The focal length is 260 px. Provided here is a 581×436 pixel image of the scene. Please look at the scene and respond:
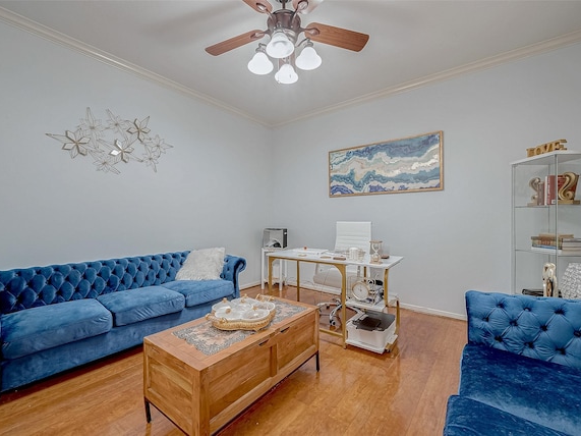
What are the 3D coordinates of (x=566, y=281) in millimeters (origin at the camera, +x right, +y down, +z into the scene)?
(1840, 426, 1831)

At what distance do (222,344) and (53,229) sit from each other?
2.19 m

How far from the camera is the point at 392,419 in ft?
5.30

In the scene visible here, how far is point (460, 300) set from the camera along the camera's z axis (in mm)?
3147

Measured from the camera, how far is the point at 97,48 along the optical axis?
8.59 ft

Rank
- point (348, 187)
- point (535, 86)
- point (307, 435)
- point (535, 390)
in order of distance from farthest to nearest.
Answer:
1. point (348, 187)
2. point (535, 86)
3. point (307, 435)
4. point (535, 390)

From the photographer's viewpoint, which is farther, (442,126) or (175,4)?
(442,126)

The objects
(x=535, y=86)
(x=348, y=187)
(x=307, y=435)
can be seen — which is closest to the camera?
(x=307, y=435)

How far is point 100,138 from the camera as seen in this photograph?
2.72 m

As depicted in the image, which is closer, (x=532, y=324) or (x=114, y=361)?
(x=532, y=324)

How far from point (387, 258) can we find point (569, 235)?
1.46 m

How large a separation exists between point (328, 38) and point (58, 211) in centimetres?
287

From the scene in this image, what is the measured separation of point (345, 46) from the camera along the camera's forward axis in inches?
80.3

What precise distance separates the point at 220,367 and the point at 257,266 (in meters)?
3.32

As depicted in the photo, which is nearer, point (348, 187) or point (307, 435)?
point (307, 435)

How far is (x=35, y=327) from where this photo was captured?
1.76m

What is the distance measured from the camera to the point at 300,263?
4.35m

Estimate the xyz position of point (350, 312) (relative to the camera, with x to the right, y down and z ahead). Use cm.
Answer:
(74, 118, 332)

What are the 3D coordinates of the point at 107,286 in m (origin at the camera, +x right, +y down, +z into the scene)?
(-1.86, 0.70, 2.59)

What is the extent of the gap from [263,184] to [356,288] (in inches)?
113

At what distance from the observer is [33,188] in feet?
7.57

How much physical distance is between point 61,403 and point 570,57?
5.10 m

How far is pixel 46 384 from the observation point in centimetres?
186
